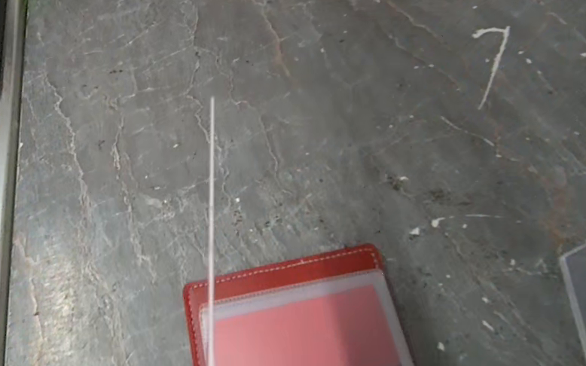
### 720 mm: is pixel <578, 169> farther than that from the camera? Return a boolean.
False

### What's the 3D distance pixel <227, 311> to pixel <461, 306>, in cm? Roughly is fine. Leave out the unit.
12

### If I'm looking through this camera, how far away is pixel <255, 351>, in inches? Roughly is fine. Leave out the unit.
10

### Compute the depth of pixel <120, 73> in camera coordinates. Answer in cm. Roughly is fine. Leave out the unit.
33

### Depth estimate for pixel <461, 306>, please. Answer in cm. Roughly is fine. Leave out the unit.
28

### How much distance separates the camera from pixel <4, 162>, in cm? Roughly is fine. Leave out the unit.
30

